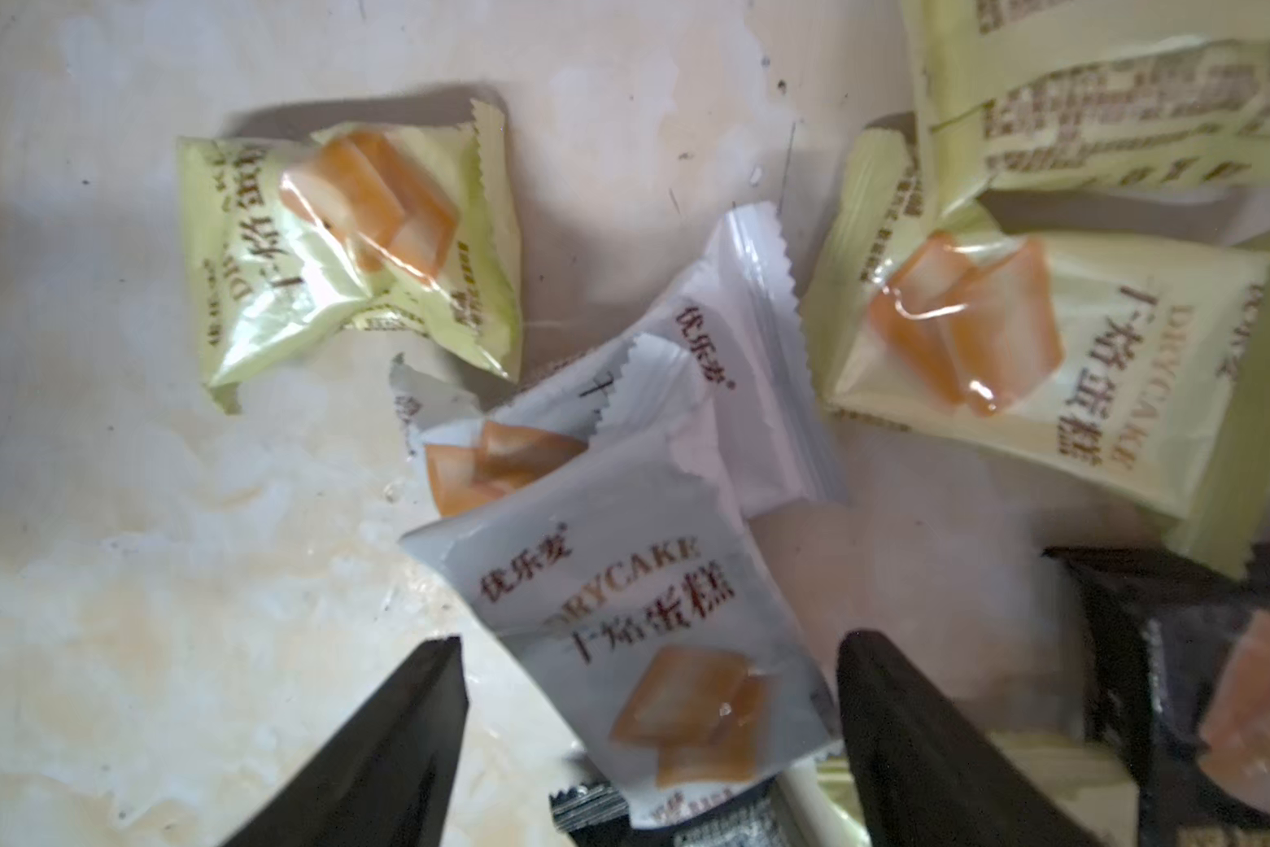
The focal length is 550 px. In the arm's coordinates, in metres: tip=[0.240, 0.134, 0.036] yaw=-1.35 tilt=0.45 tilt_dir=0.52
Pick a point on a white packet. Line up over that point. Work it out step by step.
White packet: at (620, 589)
Where the gripper would land: (646, 680)
Offset right in the image ~ -0.004 m
Offset up in the image ~ 0.017 m
Image right, in the arm's axes = (cos(yaw), sin(yaw)) = (cos(-1.35), sin(-1.35)) = (0.219, -0.976)
Image up, in the arm's axes = (-sin(yaw), cos(yaw)) = (0.976, 0.219)
Move = offset right * image right + offset up * image up = -0.004 * (0.219, -0.976) + 0.017 * (0.976, 0.219) = (0.016, 0.008) m
Target = tip + move = (0.240, 0.134) + (0.016, 0.008) = (0.256, 0.142) m
Distance to move = sqrt(0.016**2 + 0.008**2) = 0.018 m
Already lined up (within 0.02 m)? 0.018 < 0.02, so yes
